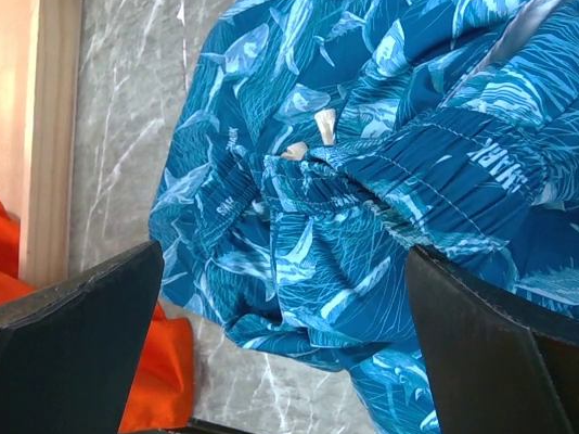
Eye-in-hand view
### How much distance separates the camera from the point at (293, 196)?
25.9 centimeters.

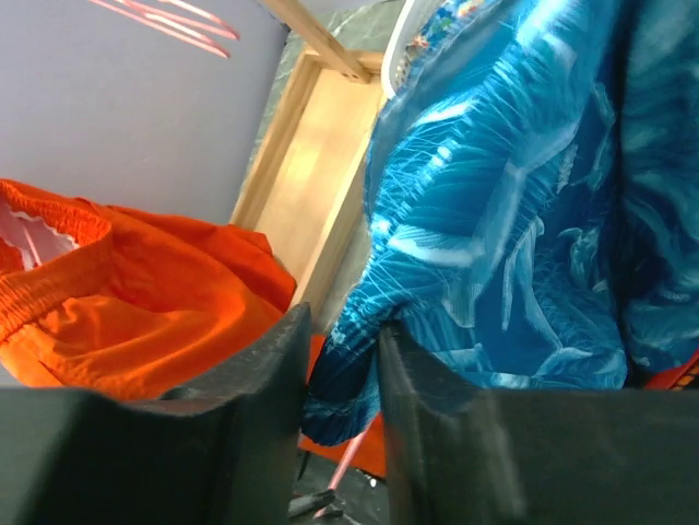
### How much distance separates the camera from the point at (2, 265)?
45.8 centimeters.

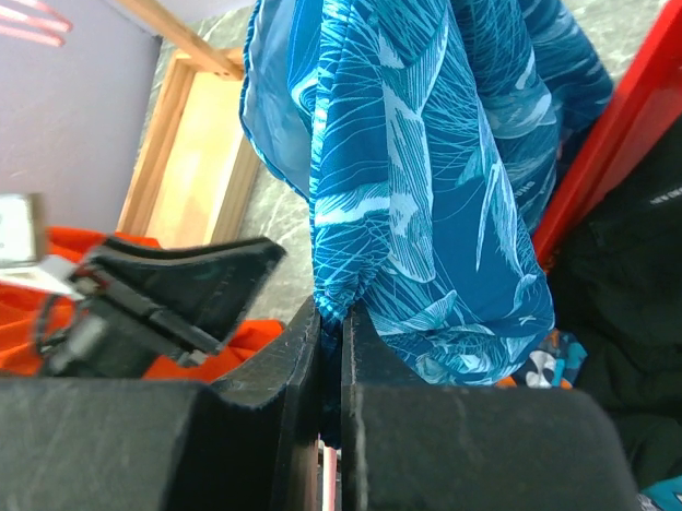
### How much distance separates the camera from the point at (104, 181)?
85.3 centimeters.

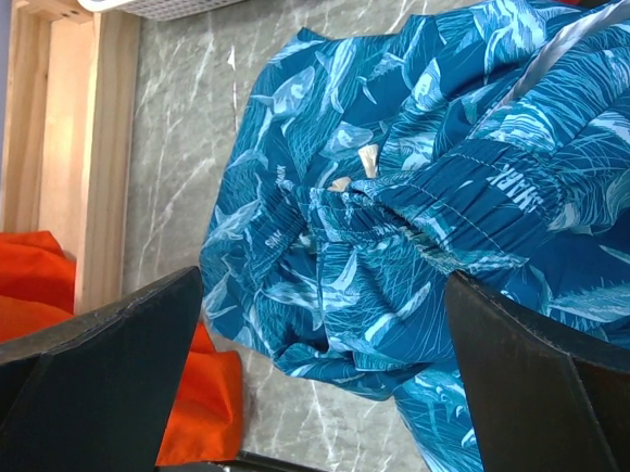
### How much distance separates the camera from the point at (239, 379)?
44.2 centimeters.

